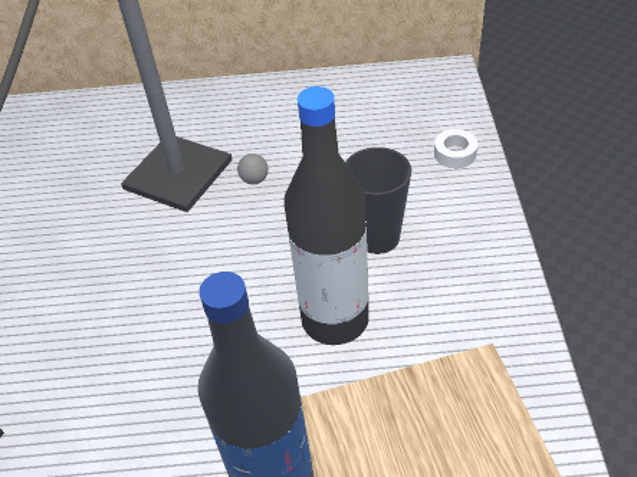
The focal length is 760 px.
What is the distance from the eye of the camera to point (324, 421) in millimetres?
753

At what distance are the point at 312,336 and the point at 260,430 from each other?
10.50 inches

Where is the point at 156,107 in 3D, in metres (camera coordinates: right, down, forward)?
(-0.193, -0.156, 0.915)

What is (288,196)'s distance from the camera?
69.2 centimetres

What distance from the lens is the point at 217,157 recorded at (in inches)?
39.74

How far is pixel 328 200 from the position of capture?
666 millimetres

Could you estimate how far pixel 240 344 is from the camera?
0.51 m

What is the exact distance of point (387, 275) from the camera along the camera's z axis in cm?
87.5

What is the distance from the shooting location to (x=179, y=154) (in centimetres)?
97.9

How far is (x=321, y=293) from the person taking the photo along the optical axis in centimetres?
74.9

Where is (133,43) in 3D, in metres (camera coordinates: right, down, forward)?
(-0.204, -0.214, 0.853)

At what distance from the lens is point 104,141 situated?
107.0 centimetres

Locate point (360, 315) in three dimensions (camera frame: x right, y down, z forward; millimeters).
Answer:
(44, 81, 796)
